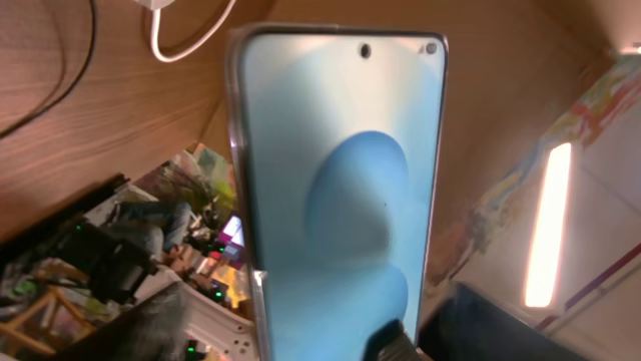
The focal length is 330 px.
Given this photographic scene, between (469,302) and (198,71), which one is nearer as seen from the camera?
(469,302)

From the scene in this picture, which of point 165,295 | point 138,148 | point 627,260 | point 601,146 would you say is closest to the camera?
point 165,295

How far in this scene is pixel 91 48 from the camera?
0.33 meters

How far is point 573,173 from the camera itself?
226.8 cm

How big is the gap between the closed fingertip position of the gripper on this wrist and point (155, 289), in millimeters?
455

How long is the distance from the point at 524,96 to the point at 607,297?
6.454 ft

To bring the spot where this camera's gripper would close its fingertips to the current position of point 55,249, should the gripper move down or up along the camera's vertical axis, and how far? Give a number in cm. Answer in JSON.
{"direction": "down", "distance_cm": 6.1}

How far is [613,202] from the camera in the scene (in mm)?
2082

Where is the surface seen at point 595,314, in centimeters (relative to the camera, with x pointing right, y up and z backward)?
(171.9, -83.3, -201.6)

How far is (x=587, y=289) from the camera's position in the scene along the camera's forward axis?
206.4 cm

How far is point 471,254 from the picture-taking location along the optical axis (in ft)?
8.34

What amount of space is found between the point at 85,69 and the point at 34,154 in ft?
0.35

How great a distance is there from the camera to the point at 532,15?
2.478 ft

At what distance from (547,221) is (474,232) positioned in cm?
62.6

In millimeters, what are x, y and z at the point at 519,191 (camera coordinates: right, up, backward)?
(1445, -70, -2355)

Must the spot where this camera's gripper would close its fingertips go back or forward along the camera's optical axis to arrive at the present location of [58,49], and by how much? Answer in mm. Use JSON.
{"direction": "forward", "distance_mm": 196}

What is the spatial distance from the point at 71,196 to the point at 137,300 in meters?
0.18

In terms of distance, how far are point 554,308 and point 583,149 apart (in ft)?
3.65

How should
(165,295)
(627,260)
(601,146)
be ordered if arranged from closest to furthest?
1. (165,295)
2. (627,260)
3. (601,146)

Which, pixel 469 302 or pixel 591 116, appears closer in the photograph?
pixel 469 302

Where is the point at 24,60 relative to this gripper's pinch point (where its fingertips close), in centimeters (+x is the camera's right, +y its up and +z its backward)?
(-24.5, 13.4, -17.2)

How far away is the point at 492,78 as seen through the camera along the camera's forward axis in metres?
0.80

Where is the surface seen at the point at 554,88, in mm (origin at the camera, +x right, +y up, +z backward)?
(585, 233, -807)

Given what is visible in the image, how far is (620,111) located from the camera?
2172 mm

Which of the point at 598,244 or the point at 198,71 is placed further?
the point at 598,244

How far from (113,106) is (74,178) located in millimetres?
117

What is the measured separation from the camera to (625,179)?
2066mm
